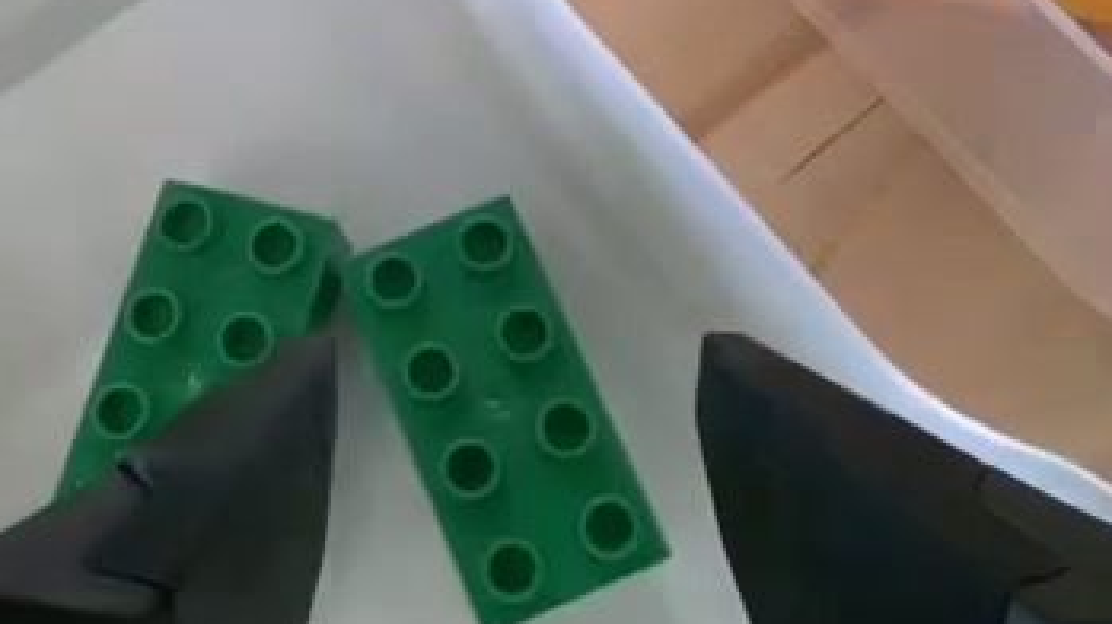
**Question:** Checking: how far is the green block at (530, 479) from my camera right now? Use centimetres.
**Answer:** 16.4 cm.

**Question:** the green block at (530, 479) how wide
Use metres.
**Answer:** 0.031 m.

